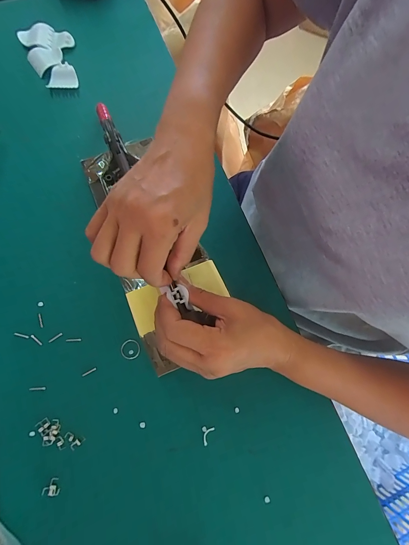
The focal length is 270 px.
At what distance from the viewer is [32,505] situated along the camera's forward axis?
260mm

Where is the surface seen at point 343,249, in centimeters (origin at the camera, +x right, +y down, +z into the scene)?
(10.8, -1.8, 21.1)

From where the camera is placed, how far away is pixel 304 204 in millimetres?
247

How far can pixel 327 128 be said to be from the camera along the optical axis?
0.199m

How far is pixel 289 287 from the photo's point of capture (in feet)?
1.069

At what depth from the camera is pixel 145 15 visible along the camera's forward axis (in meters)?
0.430

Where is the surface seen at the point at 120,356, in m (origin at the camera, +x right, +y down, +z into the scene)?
(-0.092, 0.092, 0.299)

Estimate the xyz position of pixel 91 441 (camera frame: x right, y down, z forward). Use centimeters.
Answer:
(-11.5, 17.2, 27.7)

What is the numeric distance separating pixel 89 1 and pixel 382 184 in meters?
0.509

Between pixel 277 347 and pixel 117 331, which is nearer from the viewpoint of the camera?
pixel 277 347

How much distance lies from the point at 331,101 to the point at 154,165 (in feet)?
0.440

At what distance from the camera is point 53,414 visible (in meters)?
0.281

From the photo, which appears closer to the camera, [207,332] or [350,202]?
[350,202]

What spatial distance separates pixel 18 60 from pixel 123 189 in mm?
344

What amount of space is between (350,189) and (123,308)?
0.250m

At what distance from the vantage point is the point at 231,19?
0.241 meters

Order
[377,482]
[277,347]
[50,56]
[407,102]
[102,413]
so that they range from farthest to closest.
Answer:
[377,482], [50,56], [102,413], [277,347], [407,102]

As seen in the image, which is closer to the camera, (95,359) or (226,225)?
(95,359)

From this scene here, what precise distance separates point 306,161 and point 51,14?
0.452 meters

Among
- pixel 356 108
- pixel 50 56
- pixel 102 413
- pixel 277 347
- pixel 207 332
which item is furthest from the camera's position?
pixel 50 56

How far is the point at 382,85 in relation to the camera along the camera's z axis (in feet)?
0.555

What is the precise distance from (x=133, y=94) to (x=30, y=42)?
153 millimetres

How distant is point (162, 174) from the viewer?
0.681 ft
